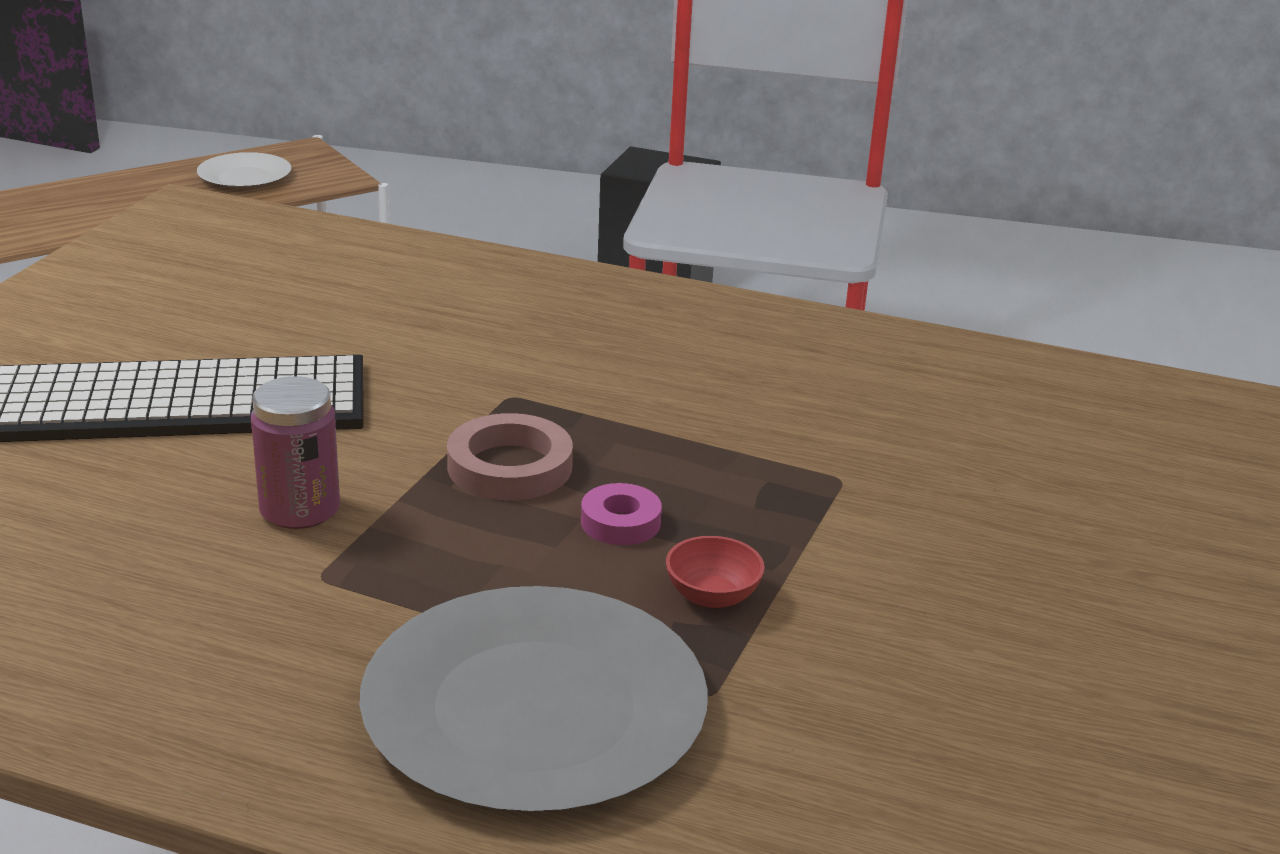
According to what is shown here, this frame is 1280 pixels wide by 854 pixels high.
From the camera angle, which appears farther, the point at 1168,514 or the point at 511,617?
the point at 1168,514

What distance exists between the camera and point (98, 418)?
1480mm

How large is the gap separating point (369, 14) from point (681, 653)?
3.295 meters

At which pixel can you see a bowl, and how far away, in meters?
(714, 570), 1.328 meters

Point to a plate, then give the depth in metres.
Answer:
(533, 698), 1.181 metres

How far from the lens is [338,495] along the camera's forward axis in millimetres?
1382

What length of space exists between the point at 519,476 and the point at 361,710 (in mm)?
327

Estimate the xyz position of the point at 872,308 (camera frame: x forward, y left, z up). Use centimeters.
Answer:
(362.5, -52.8, 26.9)

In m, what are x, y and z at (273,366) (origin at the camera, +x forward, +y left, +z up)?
(1.585, 0.364, 0.060)

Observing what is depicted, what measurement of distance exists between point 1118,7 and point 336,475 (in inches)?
118.12

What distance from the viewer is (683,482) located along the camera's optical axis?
1459 millimetres

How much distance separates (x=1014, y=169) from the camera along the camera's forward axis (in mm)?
4048

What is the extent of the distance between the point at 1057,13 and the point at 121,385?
2914 millimetres

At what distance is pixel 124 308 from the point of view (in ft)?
5.631

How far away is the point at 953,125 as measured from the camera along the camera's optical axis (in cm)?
402.3

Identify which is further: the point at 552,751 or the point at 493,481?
the point at 493,481

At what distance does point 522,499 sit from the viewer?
1422mm

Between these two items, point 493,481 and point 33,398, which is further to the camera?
point 33,398

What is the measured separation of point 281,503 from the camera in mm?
1349
